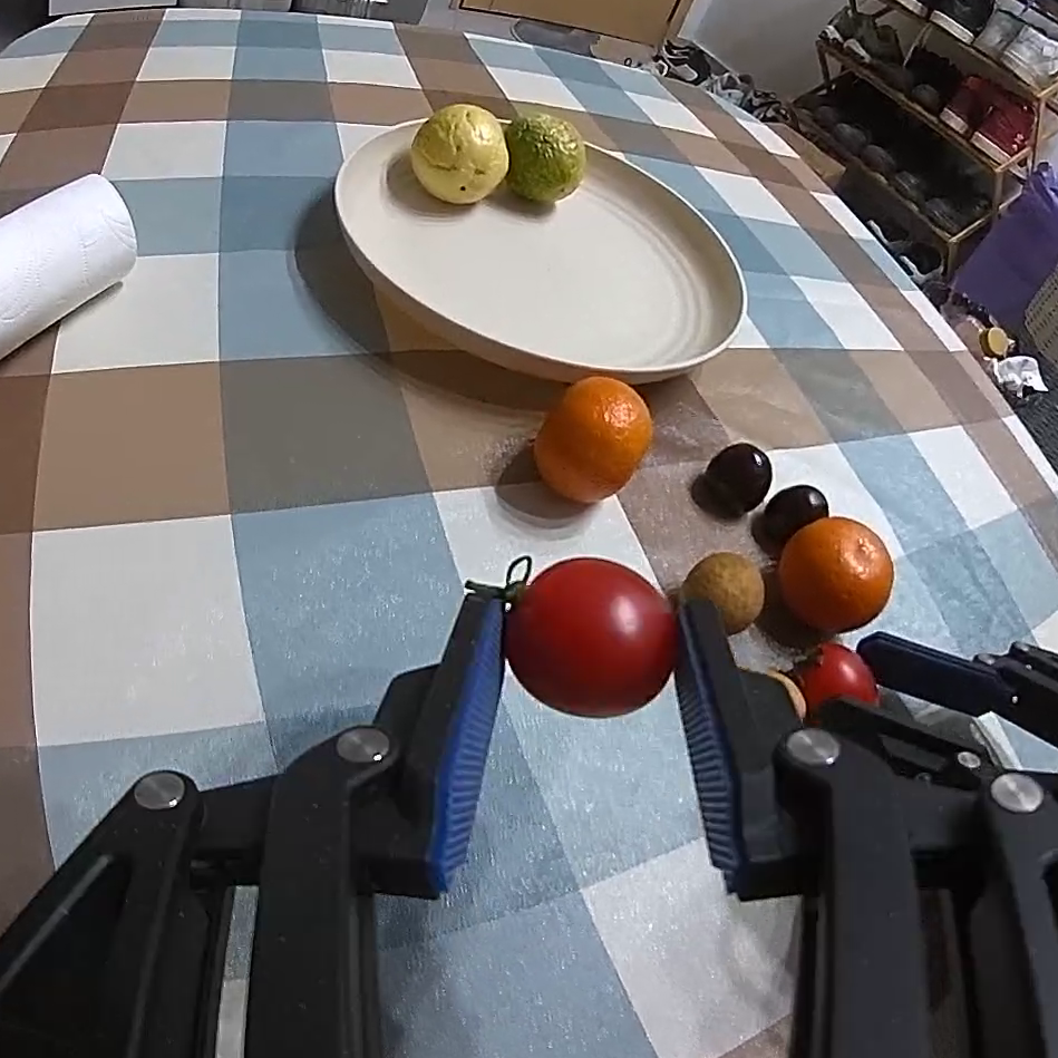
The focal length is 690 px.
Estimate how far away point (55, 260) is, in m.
0.176
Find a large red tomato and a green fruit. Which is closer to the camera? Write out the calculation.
Large red tomato: at (593, 653), depth ≈ 11.0 cm
Green fruit: at (546, 157), depth ≈ 32.0 cm
Compare the depths: 11.0 < 32.0
Answer: large red tomato
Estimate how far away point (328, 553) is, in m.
0.190
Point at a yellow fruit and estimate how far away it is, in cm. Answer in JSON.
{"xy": [459, 152], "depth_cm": 29.2}
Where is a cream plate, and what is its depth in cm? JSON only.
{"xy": [541, 297], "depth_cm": 30.1}
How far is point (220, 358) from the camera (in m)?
0.218
